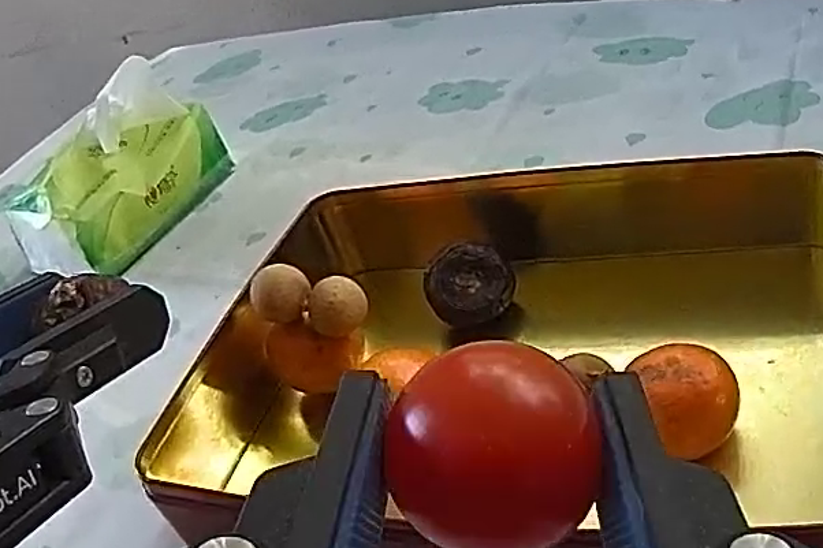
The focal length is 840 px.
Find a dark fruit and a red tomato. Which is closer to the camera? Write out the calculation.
Dark fruit: at (465, 286), depth ≈ 35.3 cm
Red tomato: at (488, 439), depth ≈ 10.2 cm
Depths: 10.2 < 35.3
Closer: red tomato
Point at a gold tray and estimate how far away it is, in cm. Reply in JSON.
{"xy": [732, 254], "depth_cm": 35.5}
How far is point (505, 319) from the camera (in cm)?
36.2
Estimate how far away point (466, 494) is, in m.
0.102
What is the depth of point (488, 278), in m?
0.355
